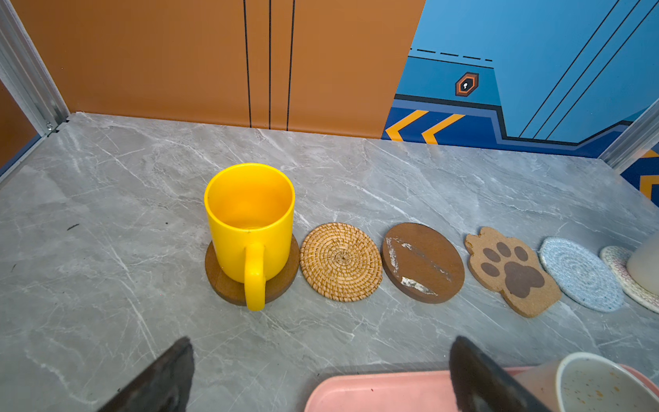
Q1. I'd like to know which is nearer the camera: the point at 144,105 or the point at 411,129.
A1. It's the point at 144,105.

Q2. I'd like to know which is nearer the camera: the point at 31,50 or the point at 452,119.
A2. It's the point at 31,50.

Q3. I'd like to know which is nearer the camera: the point at 460,105 or the point at 482,380.
A3. It's the point at 482,380.

Q4. How far from the camera would you say the point at 39,77 is? I need it in centimetres. No need to be exact.
A4. The point at 39,77 sits about 41 cm away.

Q5. Could you tell me how far apart the point at 31,50 and the point at 411,129 really are? I need it in centimetres. No need to be exact.
A5. Around 66 cm, point to point.

Q6. how far between the point at 482,380 and the point at 39,77
I need it in centimetres. No need to be exact.
A6. Looks like 66 cm.

Q7. What distance is there between the point at 452,119 and the point at 460,105? I need it in centimetres. No need to be exact.
A7. Best guess: 3 cm.

